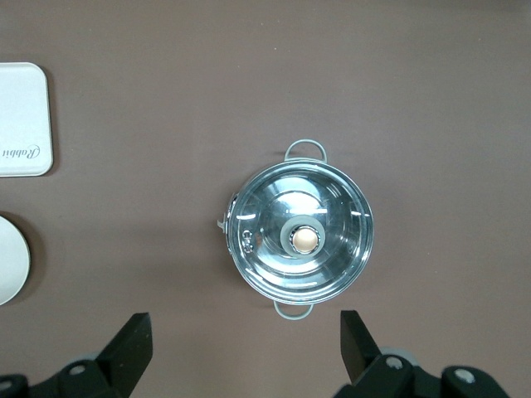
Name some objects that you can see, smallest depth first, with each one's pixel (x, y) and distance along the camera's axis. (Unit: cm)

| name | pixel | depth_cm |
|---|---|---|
| pot with glass lid | [299, 231] | 48.1 |
| white rectangular box | [26, 148] | 63.5 |
| white round plate | [14, 250] | 64.9 |

